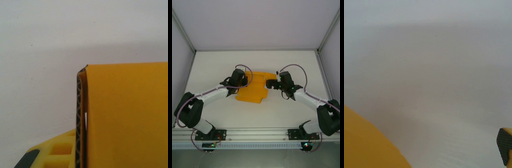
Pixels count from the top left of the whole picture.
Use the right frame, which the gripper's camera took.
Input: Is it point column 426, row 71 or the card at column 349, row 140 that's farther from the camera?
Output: point column 426, row 71
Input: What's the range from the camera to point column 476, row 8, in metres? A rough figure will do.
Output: 0.23 metres
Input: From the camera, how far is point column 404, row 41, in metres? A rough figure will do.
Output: 0.26 metres
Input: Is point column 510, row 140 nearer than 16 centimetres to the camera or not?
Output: yep
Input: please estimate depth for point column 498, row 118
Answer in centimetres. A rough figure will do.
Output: 17 centimetres
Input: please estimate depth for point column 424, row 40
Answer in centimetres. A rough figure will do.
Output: 25 centimetres
